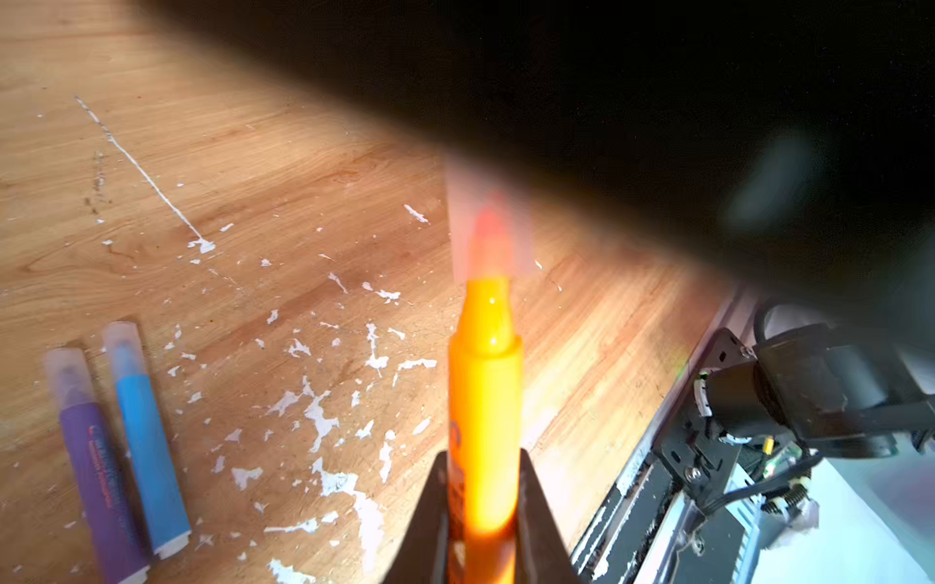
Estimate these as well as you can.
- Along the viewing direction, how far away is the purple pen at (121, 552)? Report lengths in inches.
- Approximately 6.7 in.
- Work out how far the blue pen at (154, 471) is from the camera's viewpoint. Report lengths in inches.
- It's 7.4 in away.
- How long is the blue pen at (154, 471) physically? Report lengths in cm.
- Around 13.5 cm long.
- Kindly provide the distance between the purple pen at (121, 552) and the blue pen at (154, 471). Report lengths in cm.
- Somewhere around 3.4 cm.
